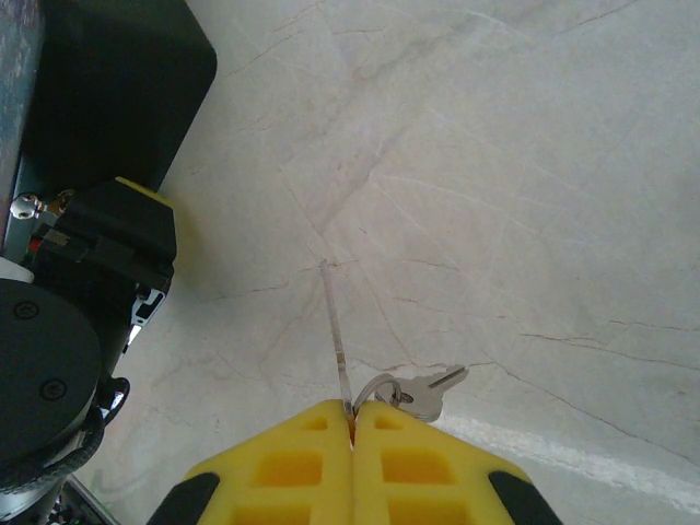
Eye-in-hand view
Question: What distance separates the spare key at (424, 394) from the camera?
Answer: 113mm

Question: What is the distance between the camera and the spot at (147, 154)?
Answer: 258mm

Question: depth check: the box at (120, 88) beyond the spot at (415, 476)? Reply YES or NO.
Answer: YES

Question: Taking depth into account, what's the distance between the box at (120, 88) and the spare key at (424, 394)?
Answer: 208mm

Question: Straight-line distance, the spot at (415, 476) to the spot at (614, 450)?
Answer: 99mm

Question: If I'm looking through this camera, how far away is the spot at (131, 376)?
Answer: 370mm

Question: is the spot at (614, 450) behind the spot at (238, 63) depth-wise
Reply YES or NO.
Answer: NO

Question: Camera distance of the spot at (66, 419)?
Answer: 115mm

